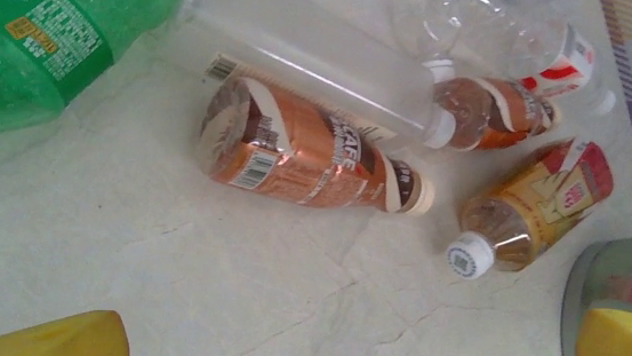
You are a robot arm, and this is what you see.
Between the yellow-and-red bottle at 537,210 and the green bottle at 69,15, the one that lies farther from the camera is the yellow-and-red bottle.
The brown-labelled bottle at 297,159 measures 5.4 cm across.
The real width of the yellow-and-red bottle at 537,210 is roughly 5.9 cm.
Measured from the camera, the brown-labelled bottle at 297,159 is 23.3 cm away.
